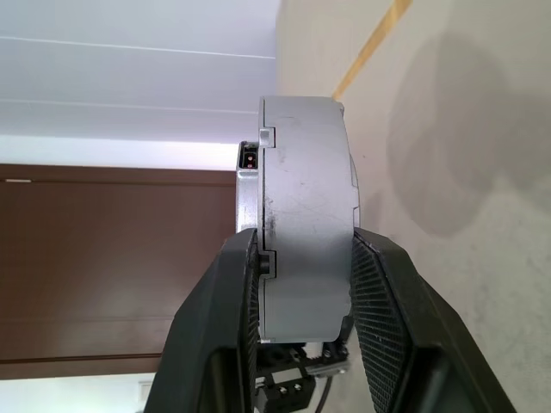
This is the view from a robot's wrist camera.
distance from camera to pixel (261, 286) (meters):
0.095
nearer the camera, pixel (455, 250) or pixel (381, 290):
pixel (381, 290)
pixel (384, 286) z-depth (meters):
0.069
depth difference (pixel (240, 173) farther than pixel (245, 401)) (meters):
0.047
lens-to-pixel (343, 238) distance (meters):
0.094
